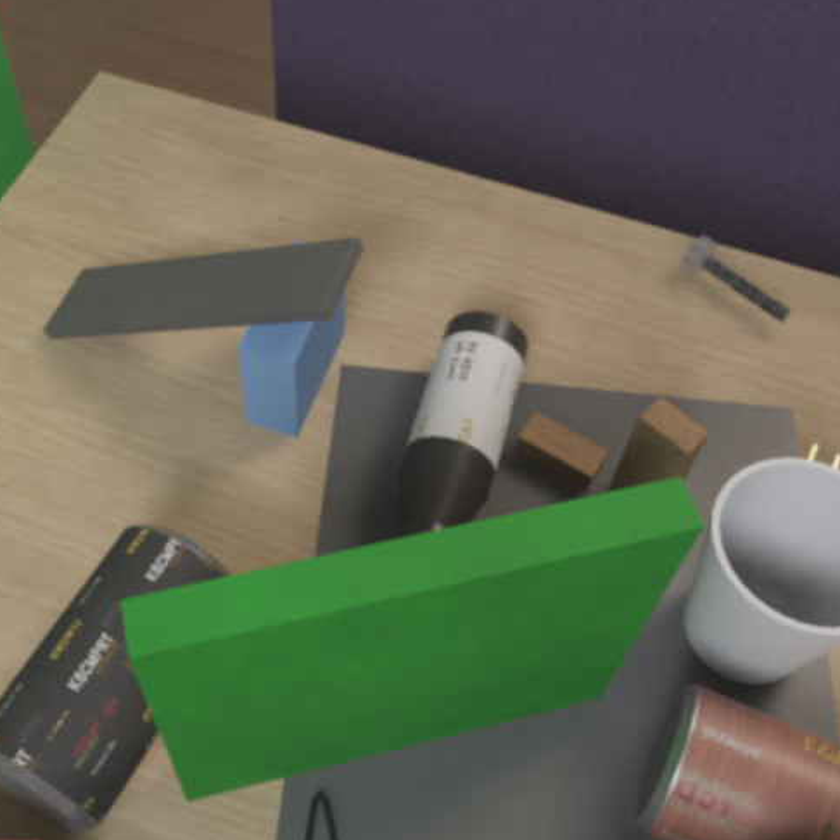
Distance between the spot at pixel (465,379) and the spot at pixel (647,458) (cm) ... 9.9 cm
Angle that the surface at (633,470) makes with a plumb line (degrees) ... 0°
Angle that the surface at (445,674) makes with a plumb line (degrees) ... 0°
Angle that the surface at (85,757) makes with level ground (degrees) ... 40°
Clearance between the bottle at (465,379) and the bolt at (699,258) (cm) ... 12.7 cm
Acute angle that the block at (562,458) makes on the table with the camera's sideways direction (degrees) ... 32°
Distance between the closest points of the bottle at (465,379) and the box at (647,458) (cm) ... 5.9 cm
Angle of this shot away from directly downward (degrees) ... 33°
